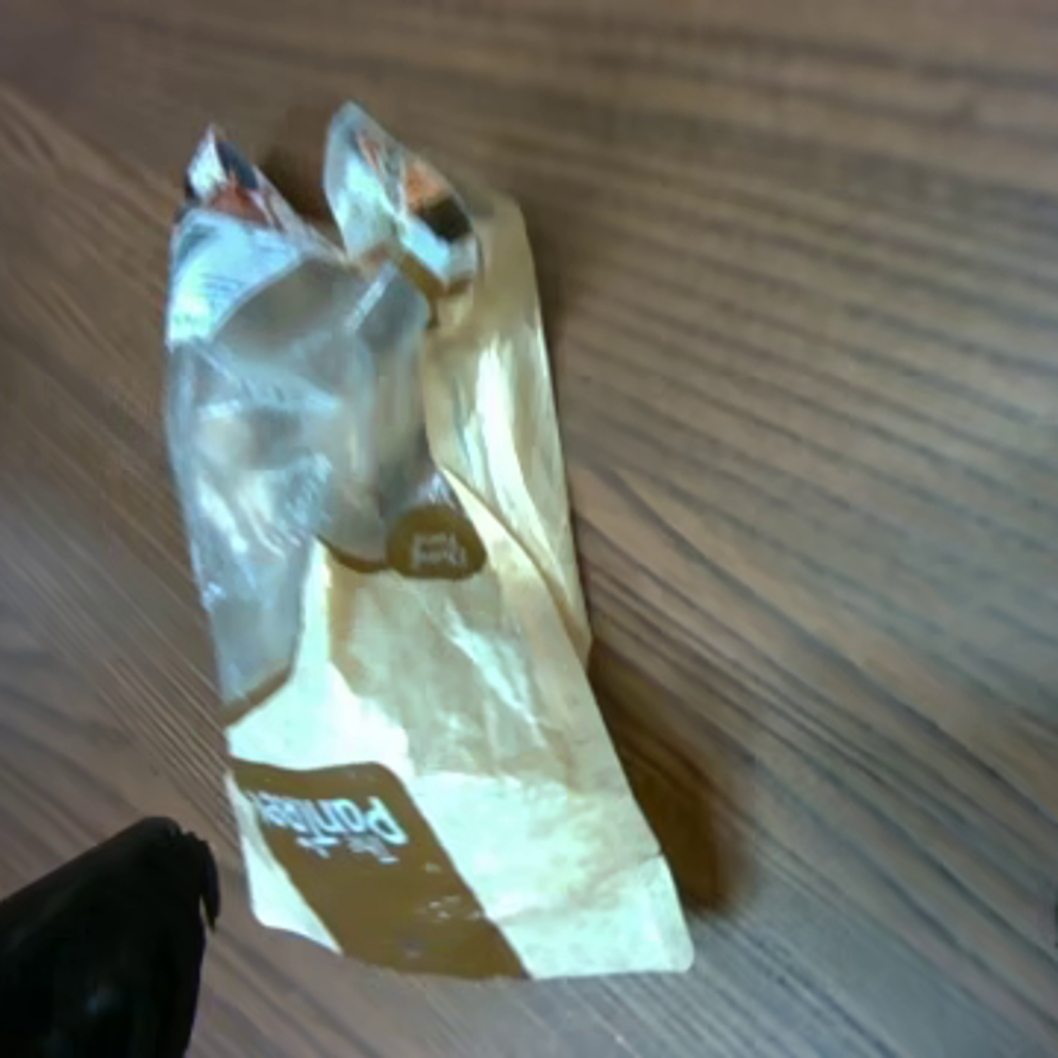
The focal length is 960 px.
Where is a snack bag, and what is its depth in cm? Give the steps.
Location: (448, 841)
Edge pixels: (310, 231), (482, 976)
Span in pixels = √((482 - 310)² + (976 - 231)²) = 765 px
Physical span ≈ 17.7 cm
Depth = focal length × physical span / span in pixels = 960 × 17.7 / 765 = 22.2 cm
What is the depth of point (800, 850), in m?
0.203
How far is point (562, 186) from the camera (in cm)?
23.3
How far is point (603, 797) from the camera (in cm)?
19.6
